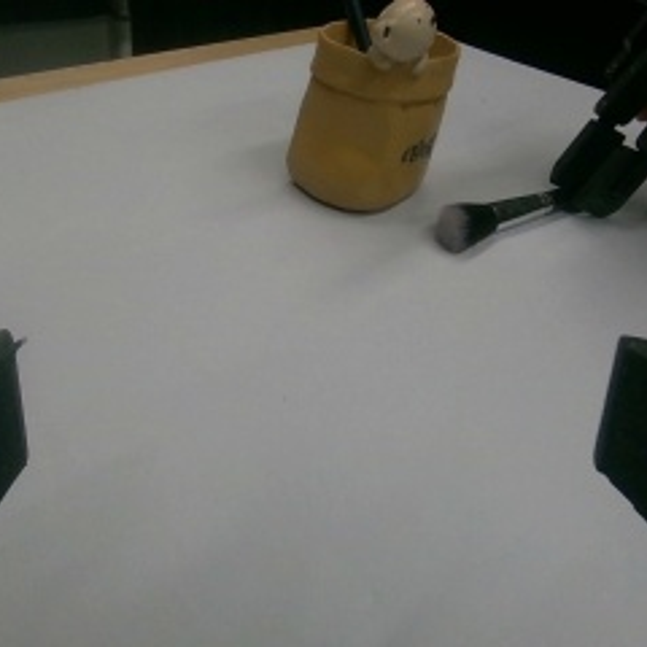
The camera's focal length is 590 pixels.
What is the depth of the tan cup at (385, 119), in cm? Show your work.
Physical span ≈ 6.9 cm
Endpoints: (305, 98), (435, 133)
Span in the image = √((435 − 305)² + (133 − 98)²) = 135 px
Depth = focal length × physical span ÷ span in the image = 590 × 6.9 ÷ 135 = 30.2 cm
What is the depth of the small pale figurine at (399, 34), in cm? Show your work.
Physical span ≈ 2.7 cm
Endpoints: (373, 31), (432, 39)
Span in the image = √((432 − 373)² + (39 − 31)²) = 60 px
Depth = focal length × physical span ÷ span in the image = 590 × 2.7 ÷ 60 = 26.6 cm
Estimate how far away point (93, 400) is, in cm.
20.4
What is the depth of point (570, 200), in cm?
33.5
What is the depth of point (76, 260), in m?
0.264
